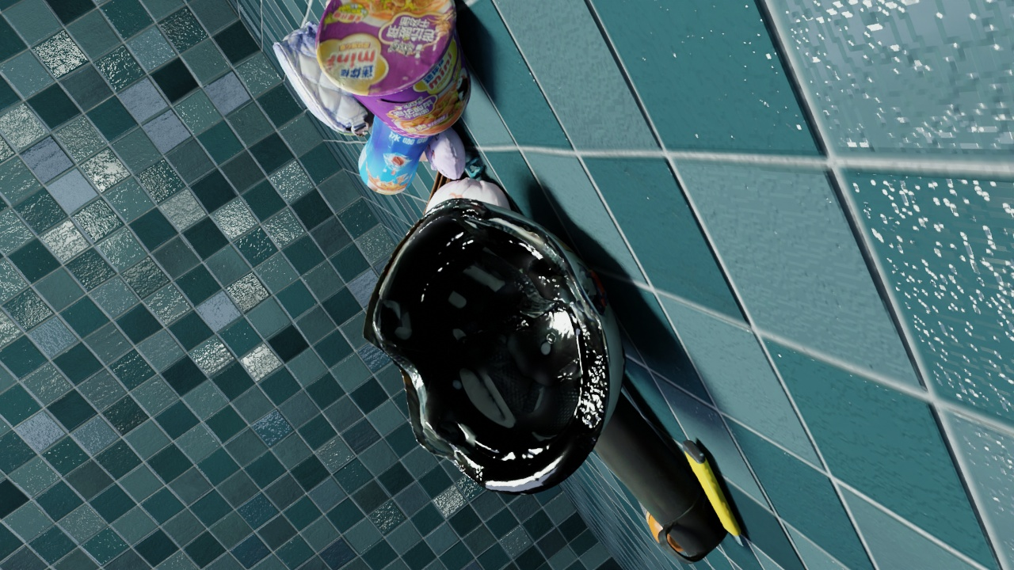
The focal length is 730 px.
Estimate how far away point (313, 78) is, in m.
0.87
